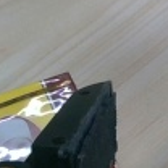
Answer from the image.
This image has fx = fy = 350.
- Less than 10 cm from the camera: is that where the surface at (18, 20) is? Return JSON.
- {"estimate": false}
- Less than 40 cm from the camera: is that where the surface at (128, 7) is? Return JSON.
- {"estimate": true}
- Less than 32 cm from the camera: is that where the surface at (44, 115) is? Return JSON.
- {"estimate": true}
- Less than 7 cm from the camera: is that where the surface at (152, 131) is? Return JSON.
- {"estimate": false}
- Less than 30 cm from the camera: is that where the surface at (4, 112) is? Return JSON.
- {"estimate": true}
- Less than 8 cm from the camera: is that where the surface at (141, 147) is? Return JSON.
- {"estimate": false}
